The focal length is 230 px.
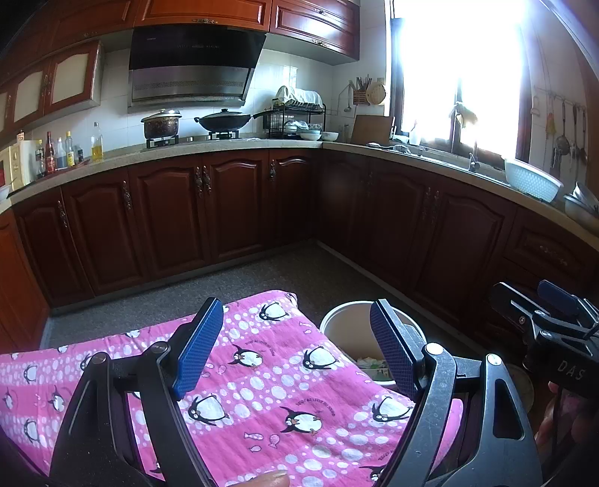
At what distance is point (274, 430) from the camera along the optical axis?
0.755ft

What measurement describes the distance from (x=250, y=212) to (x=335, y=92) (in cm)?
151.3

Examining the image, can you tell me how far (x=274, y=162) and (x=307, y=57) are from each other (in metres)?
1.255

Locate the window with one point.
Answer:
[461, 71]

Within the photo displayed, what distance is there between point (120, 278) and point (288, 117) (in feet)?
5.474

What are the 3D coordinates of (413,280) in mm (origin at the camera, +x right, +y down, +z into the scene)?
(636, 187, 1134)

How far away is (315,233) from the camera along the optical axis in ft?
5.816

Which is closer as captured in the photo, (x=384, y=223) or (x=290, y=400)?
(x=290, y=400)

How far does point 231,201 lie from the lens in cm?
128.2

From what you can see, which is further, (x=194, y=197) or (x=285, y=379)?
(x=194, y=197)

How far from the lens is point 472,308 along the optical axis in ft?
2.778

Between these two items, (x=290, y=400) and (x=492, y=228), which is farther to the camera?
(x=492, y=228)

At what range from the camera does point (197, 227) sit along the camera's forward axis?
1220 millimetres

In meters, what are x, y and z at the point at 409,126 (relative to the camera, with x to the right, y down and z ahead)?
(0.890, -0.942, 1.503)

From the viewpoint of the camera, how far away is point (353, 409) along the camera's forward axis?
10.02 inches

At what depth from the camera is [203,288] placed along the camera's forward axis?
4.226ft

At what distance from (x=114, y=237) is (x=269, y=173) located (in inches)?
38.33

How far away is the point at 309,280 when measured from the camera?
1433 mm
